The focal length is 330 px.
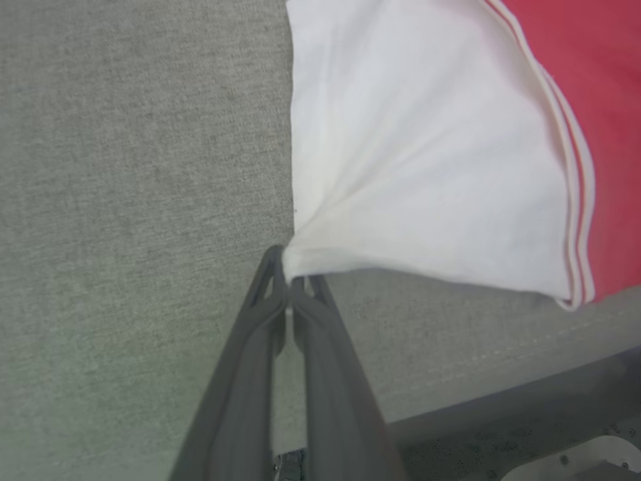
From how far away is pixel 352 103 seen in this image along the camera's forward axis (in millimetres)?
128

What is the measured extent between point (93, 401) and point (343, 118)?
138mm

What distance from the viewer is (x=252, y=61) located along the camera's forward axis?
12.6cm

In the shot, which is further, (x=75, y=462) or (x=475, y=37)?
(x=475, y=37)

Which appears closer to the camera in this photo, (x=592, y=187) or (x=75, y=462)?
(x=75, y=462)

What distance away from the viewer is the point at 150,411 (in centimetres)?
11.1

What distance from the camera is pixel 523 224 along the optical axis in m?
0.13

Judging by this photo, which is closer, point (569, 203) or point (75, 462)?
point (75, 462)

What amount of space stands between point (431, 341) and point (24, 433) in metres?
0.15

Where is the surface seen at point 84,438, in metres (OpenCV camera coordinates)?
(-0.082, 0.069, 0.109)

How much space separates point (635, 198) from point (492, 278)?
71mm

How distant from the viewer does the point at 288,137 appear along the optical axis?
0.12 meters

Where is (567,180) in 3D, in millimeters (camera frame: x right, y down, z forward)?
(97, -23, 129)

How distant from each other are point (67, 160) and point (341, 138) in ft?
0.34

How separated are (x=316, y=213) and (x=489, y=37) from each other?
106 mm

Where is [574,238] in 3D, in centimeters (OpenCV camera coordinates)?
(9.9, -0.1, 12.9)

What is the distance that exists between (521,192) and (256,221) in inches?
3.98

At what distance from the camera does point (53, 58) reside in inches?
4.82

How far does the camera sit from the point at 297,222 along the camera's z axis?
0.393ft

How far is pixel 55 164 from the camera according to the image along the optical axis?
11.6 centimetres

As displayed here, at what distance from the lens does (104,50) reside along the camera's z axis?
0.12m
